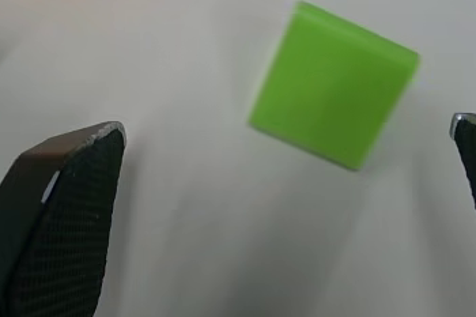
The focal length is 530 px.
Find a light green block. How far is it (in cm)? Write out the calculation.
Location: (332, 85)
Opposite edges: (272, 61), (389, 115)
Size in pixels = sqrt((389 - 272)**2 + (115 - 61)**2) = 129 px
True size ~ 2.7 cm
Depth = focal length * true size / size in pixels = 530 * 2.7 / 129 = 11.1 cm
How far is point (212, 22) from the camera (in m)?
0.138
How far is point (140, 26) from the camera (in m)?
0.133
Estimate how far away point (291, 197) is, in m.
0.118
